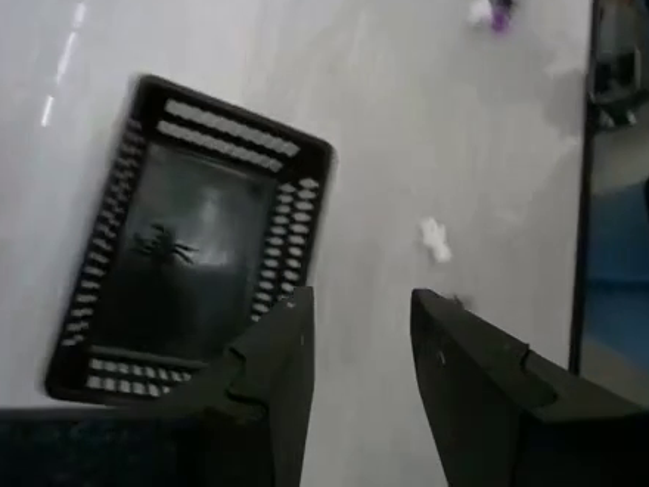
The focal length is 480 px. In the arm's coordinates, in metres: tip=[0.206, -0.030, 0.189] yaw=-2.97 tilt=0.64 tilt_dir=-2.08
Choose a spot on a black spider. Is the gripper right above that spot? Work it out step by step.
Black spider: at (158, 245)
Going straight down, the gripper lands at: (199, 300)
Gap right in the image ≈ -0.025 m
Gap up in the image ≈ 0.032 m
Image right, in the arm's axes = (cos(yaw), sin(yaw)) = (cos(-2.97), sin(-2.97)) = (-0.985, -0.171)
Image up, in the arm's axes = (-sin(yaw), cos(yaw)) = (0.171, -0.985)
Move = gap right × image right + gap up × image up = -0.025 × (-0.985, -0.171) + 0.032 × (0.171, -0.985) = (0.030, -0.027) m
Goal = tip + move = (0.206, -0.030) + (0.030, -0.027) = (0.236, -0.057) m
Length of the move = √(0.030² + (-0.027)²) = 0.040 m
Lined up (within 0.02 m)? 0.040 ≥ 0.02, so no
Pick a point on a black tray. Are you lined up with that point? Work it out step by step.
Black tray: at (196, 253)
Going straight down, the gripper lands at: (199, 300)
Gap right in the image ≈ -0.003 m
Gap up in the image ≈ 0.028 m
Image right, in the arm's axes = (cos(yaw), sin(yaw)) = (cos(-2.97), sin(-2.97)) = (-0.985, -0.171)
Image up, in the arm's axes = (-sin(yaw), cos(yaw)) = (0.171, -0.985)
Move = gap right × image right + gap up × image up = -0.003 × (-0.985, -0.171) + 0.028 × (0.171, -0.985) = (0.008, -0.027) m
Goal = tip + move = (0.206, -0.030) + (0.008, -0.027) = (0.214, -0.057) m
Length of the move = √(0.008² + (-0.027)²) = 0.028 m
Lined up (within 0.02 m)? 0.028 ≥ 0.02, so no
